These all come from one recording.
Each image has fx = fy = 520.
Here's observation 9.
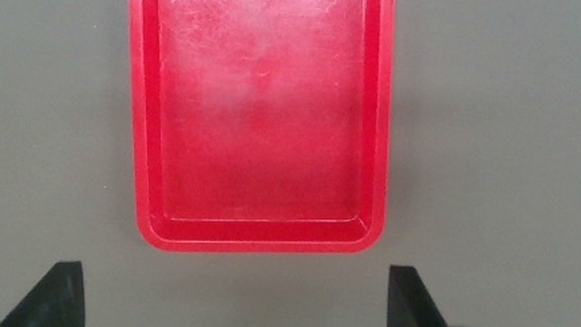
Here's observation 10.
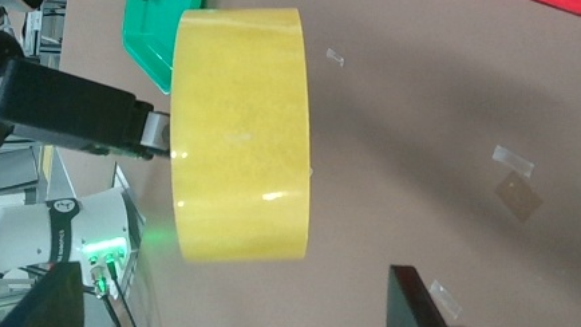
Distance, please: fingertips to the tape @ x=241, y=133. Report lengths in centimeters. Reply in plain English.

I'd put it at 6.6 cm.

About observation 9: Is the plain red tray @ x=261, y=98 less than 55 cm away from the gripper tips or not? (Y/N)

Y

